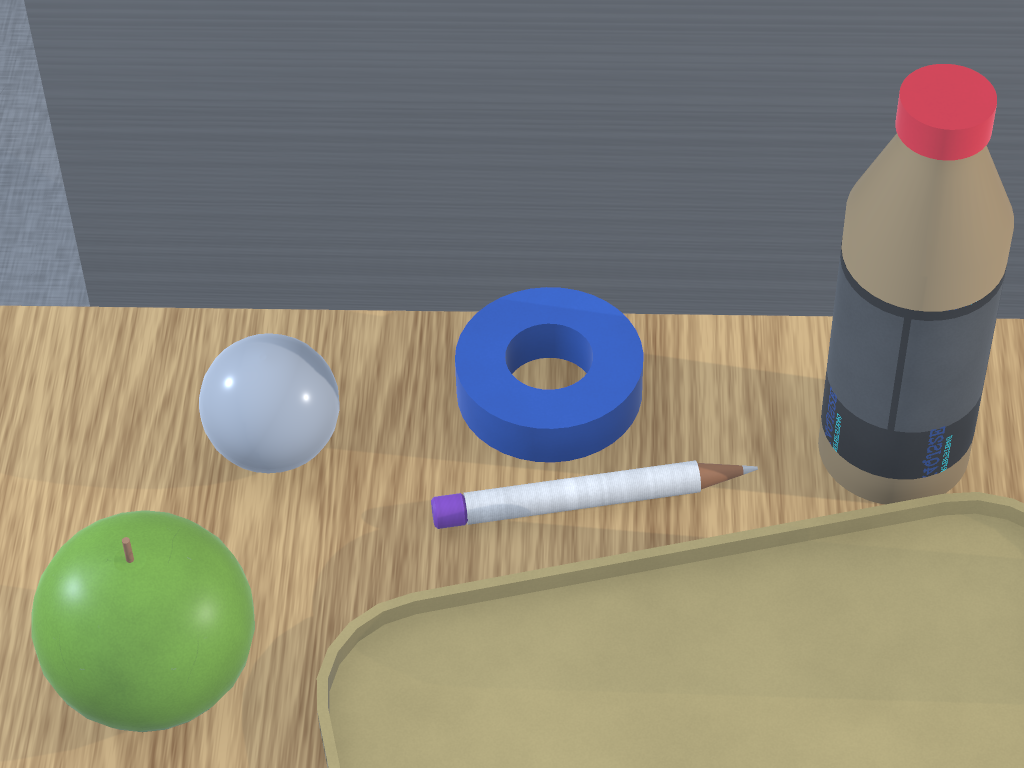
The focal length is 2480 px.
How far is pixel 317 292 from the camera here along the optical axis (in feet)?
4.557

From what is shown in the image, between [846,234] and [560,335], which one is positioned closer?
[846,234]

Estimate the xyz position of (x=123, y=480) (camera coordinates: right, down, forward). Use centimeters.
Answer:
(-14.0, 3.5, 89.3)

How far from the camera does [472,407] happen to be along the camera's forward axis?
2.933ft

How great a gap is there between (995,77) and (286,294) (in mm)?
409

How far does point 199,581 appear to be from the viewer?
788 millimetres

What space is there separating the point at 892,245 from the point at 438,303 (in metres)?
0.624

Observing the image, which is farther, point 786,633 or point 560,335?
point 560,335

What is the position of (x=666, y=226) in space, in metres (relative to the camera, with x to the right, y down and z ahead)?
(0.083, -0.085, 1.340)

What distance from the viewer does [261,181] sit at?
1324 millimetres

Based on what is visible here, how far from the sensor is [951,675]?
82.9cm

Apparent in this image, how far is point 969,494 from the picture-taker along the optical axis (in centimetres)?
86.9

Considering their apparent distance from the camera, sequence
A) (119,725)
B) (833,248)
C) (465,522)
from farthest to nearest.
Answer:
(833,248)
(465,522)
(119,725)

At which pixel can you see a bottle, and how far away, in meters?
[917, 295], 0.797 meters

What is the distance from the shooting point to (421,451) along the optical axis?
89.9 cm

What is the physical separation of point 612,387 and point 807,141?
43.2 centimetres

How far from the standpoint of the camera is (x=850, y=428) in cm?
86.1

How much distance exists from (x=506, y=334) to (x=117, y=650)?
207 millimetres
